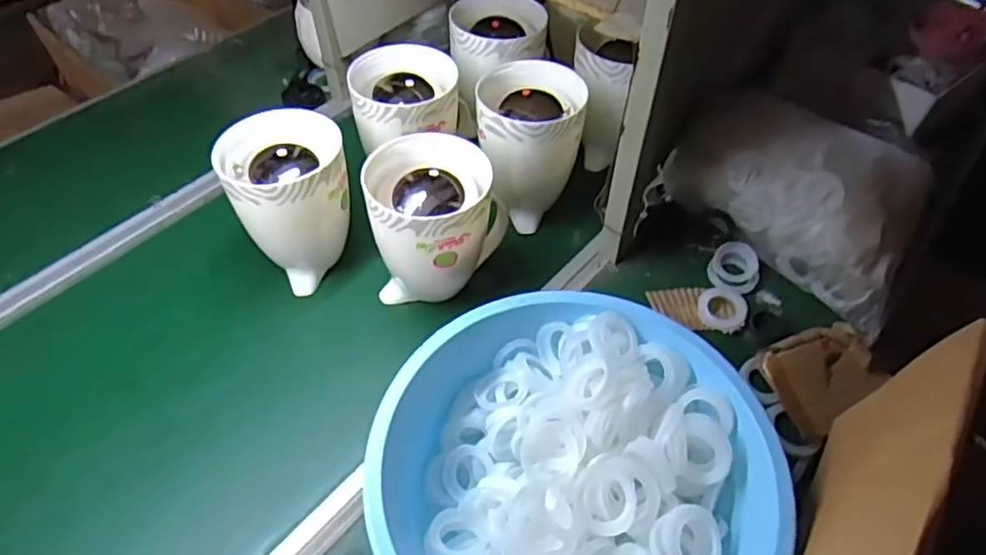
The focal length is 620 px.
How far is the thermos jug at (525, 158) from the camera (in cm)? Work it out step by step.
Opposite edges: (531, 60), (531, 234)
Actual size ≈ 25.1 cm
Apparent size = 234 - 60 = 174 px
Distance from the camera = focal length × actual size / apparent size = 620 × 25.1 / 174 = 89.4 cm
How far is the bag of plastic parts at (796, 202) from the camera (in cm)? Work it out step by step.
Opposite edges: (665, 161), (883, 318)
Actual size ≈ 37.0 cm
Apparent size = √((883 - 665)² + (318 - 161)²) = 269 px
Distance from the camera = focal length × actual size / apparent size = 620 × 37.0 / 269 = 85.3 cm
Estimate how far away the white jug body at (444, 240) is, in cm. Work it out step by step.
Opposite edges: (433, 132), (433, 302)
Actual size ≈ 21.9 cm
Apparent size = 302 - 132 = 170 px
Distance from the camera = focal length × actual size / apparent size = 620 × 21.9 / 170 = 79.9 cm
